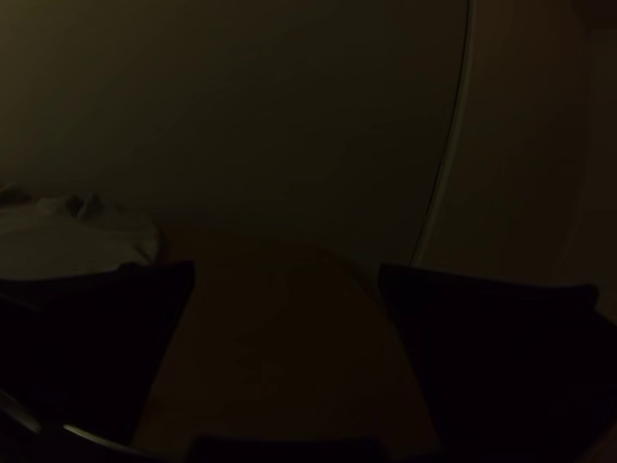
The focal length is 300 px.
Given the surface at <253, 350> and the surface at <472, 217>, return the one closer to the camera.
=> The surface at <253, 350>
How far away does the shirt @ <50, 240> sit from the point where this was shot?
=> About 30.7 centimetres
I'd like to know which is nearer the camera: the surface at <344, 261> or the surface at <239, 166>.
=> The surface at <239, 166>
Estimate depth: the surface at <200, 148>.
=> About 51.8 centimetres
Can you tell me which is farther away, the surface at <482, 162> or the surface at <281, 51>?
=> The surface at <482, 162>
Tell me how far it is between the shirt @ <50, 240> and the surface at <344, 261>.
=> About 60.4 centimetres
Could you work out the distance between the surface at <482, 162> and the surface at <253, 350>?
=> About 62.5 centimetres
Please compute the straight-line distance between the surface at <239, 166> and the surface at <200, 148>.
=> About 8.5 centimetres
